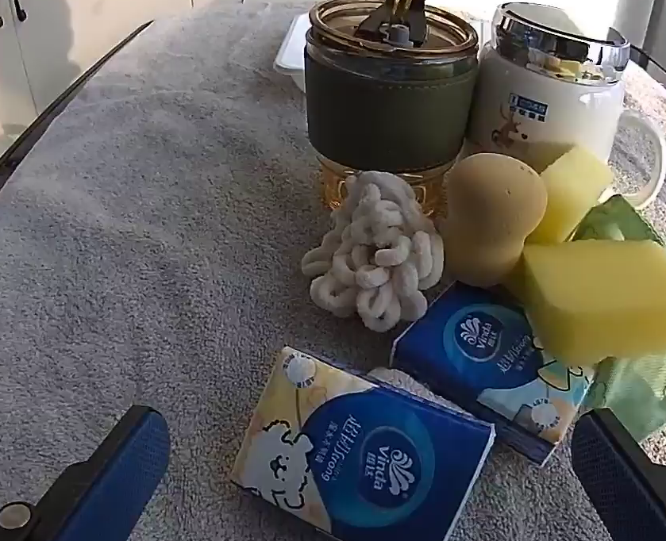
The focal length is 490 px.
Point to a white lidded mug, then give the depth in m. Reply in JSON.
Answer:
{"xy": [547, 92], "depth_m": 0.211}

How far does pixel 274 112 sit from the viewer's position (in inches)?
14.98

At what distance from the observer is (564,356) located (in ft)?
0.53

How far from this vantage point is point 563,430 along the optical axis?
0.15 metres

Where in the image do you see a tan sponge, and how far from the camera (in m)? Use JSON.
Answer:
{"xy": [491, 227], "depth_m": 0.182}

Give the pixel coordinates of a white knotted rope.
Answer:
(372, 258)

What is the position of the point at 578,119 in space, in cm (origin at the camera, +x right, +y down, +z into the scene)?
(12.1, -7.6, 21.4)

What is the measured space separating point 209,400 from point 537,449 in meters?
0.13

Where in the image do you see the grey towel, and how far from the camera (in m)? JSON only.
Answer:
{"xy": [134, 211], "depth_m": 0.291}

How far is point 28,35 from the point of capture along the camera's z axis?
747 mm

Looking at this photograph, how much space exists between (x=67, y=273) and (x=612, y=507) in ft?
0.90

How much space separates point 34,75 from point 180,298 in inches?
34.90

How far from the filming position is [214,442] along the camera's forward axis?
0.602 ft

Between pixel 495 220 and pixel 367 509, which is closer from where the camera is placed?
pixel 367 509

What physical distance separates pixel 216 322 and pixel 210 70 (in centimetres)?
33.2

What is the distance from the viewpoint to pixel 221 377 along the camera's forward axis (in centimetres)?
20.5

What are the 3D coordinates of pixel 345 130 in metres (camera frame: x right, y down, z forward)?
(0.006, -0.068, 0.232)

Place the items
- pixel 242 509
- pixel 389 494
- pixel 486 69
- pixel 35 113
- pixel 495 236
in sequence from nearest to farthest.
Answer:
pixel 389 494
pixel 242 509
pixel 495 236
pixel 486 69
pixel 35 113

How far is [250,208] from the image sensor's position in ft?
0.95

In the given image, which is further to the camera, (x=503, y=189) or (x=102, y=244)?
(x=102, y=244)

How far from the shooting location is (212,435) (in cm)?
18.5
